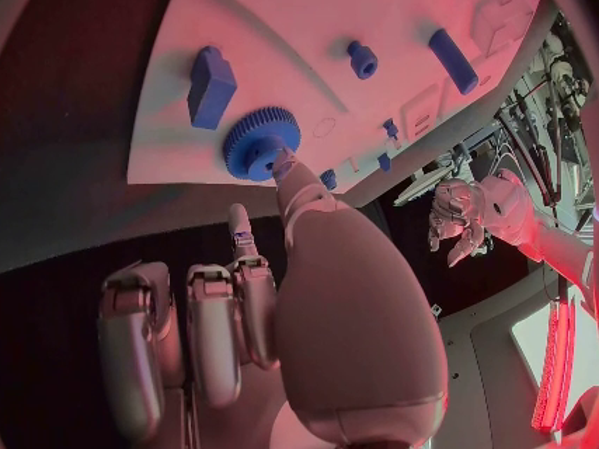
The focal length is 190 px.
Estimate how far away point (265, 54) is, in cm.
7.7
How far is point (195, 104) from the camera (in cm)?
6.6
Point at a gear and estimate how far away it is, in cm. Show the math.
Pixel: (261, 142)
Opposite edges: (231, 174), (288, 110)
Span in pixels = √((288 − 231)² + (174 − 110)²) = 86 px
True span ≈ 5.6 cm
Distance = focal length × true span ÷ span in pixels = 190 × 5.6 ÷ 86 = 12.4 cm
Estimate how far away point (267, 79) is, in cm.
9.2
